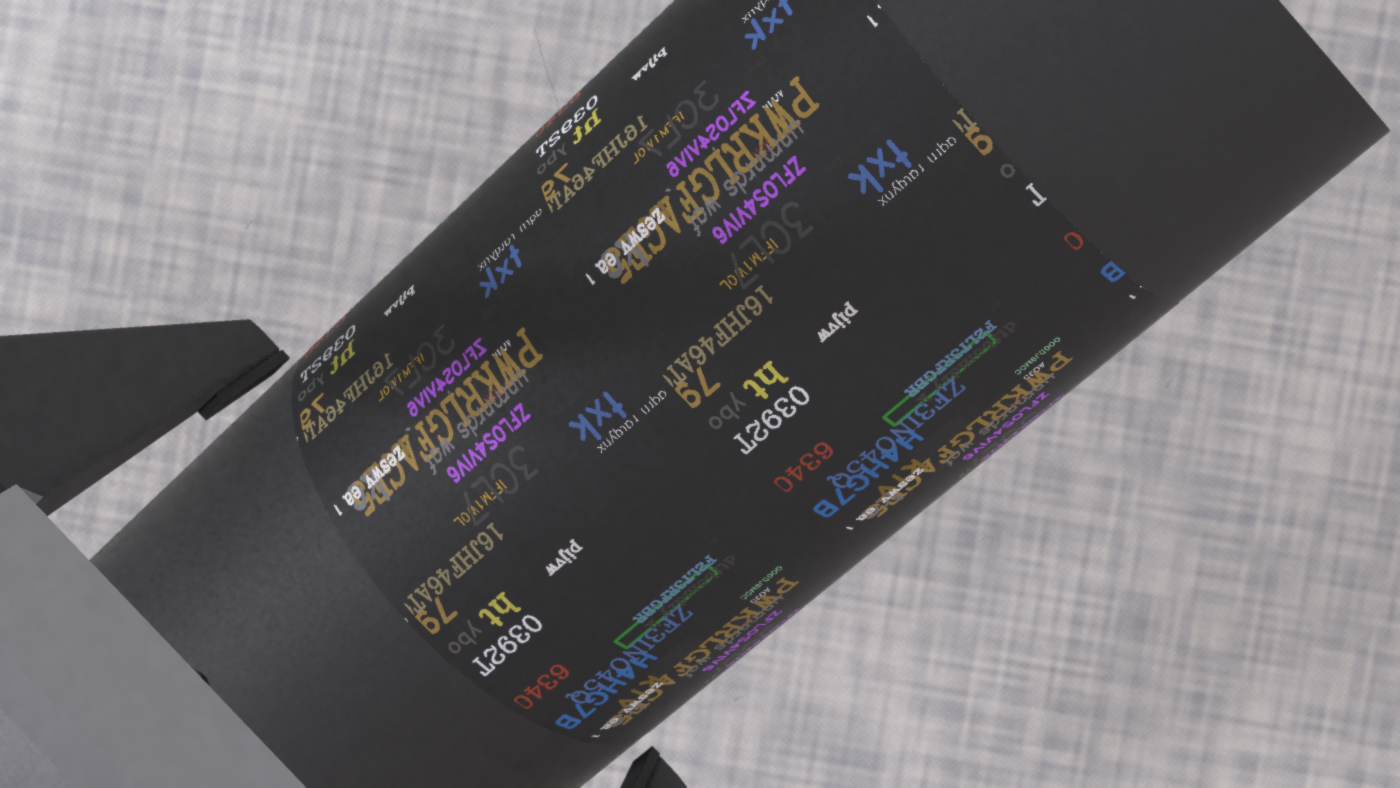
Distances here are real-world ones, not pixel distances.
What distance is there between point (x=996, y=154) and point (x=359, y=364)? Answer: Around 10.8 centimetres.
What distance is there between point (x=156, y=543) and point (x=535, y=118)? Answer: Around 21.5 centimetres.
What distance is there between point (x=1288, y=133) and point (x=1098, y=396)? Answer: Around 25.0 centimetres.
distance from camera to point (x=1288, y=133)? Answer: Around 29.1 centimetres.
distance from camera to point (x=205, y=596)? Answer: Around 33.6 centimetres.
As seen in the photo, which lies farther from the camera: point (x=1098, y=396) or point (x=359, y=364)? Answer: Point (x=1098, y=396).
Is point (x=156, y=543) less than 20 centimetres from the camera? Answer: Nope.
For this image, determine the depth of point (x=535, y=118). Answer: Around 53.6 centimetres.
